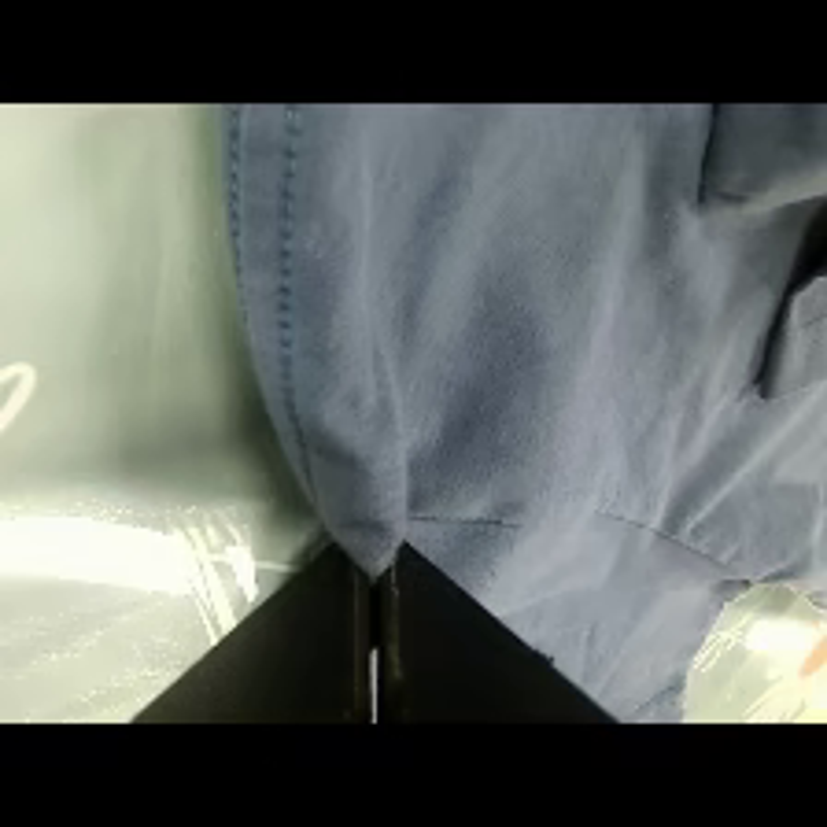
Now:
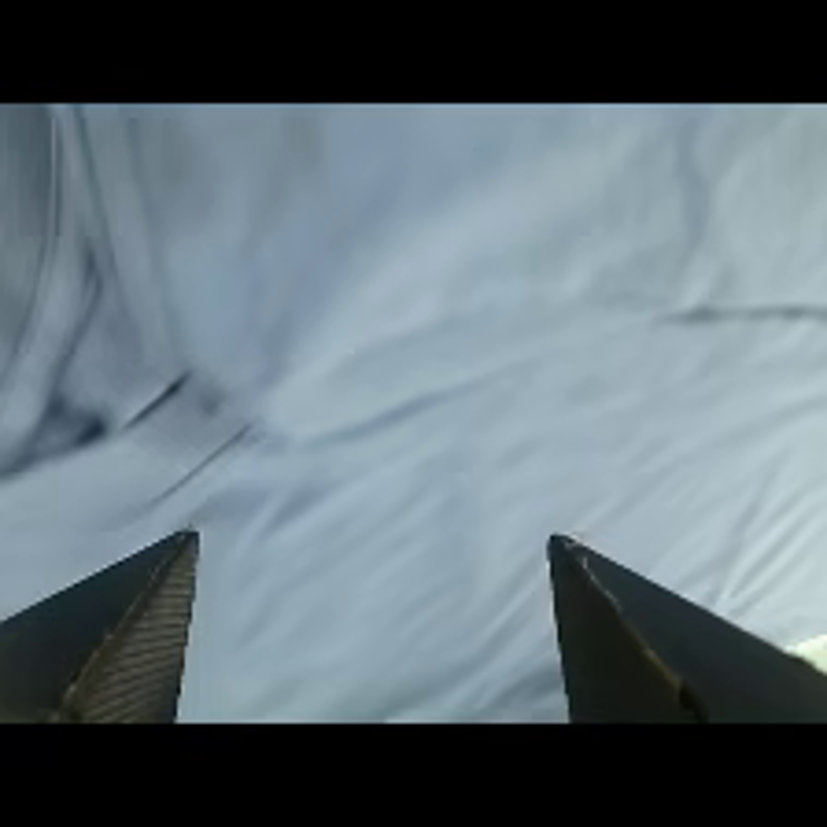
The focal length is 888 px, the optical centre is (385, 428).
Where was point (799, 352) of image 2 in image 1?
out of view
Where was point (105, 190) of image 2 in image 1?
out of view
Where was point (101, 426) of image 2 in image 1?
out of view
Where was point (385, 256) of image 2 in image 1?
out of view
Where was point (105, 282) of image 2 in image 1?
out of view
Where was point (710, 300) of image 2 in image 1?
out of view
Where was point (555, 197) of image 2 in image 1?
out of view
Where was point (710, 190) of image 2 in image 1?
out of view
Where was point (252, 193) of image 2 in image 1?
out of view
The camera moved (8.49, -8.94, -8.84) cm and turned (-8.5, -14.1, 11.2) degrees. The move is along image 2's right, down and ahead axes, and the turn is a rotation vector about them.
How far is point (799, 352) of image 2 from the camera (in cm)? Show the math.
In image 1: out of view, so can't triangulate
Estimated depth ~ 33.8 cm
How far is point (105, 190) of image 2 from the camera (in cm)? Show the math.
In image 1: out of view, so can't triangulate
Estimated depth ~ 17.7 cm
